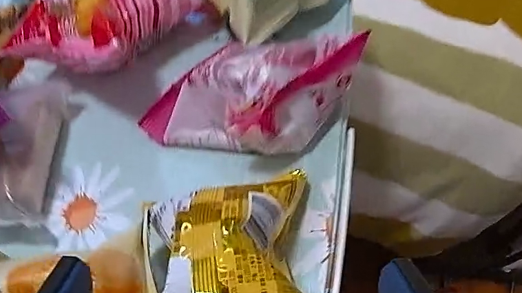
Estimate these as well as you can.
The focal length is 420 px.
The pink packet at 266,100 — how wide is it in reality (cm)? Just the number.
5.5
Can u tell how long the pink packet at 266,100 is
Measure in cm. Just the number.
11.1
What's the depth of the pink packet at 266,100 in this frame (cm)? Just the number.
20.1
